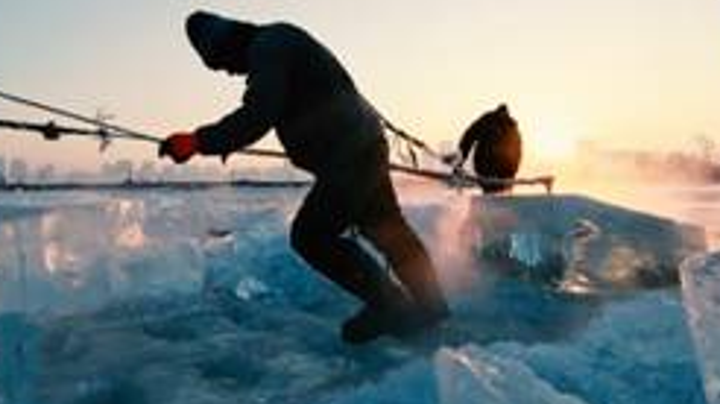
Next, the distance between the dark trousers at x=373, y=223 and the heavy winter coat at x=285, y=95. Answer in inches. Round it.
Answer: It comes to 28 inches.
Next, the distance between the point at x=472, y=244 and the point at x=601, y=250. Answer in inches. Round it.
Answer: It comes to 32 inches.
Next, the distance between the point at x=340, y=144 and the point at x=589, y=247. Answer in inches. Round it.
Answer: It comes to 90 inches.
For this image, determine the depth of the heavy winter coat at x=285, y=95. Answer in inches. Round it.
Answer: Maybe 136 inches.
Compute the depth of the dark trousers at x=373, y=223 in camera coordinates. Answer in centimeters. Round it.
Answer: The depth is 362 centimeters.
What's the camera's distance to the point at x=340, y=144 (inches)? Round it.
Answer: Estimated at 138 inches.
